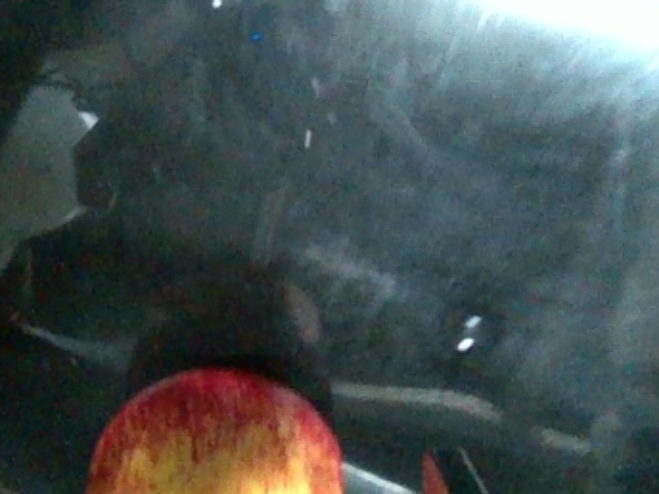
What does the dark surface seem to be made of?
It looks like smooth, scuffed plastic or something similar, though the blur makes it hard to be sure.
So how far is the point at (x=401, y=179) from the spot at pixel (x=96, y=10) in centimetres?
around 8.7 centimetres
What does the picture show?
A blurry, dim view of a round red and yellow object, which looks like an apple, at the bottom edge in front of a dark, scuffed surface with bright light at the top right.
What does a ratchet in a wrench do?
It lets the handle swing back freely while turning the fastener in only one direction.
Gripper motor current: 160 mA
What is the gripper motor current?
160 mA
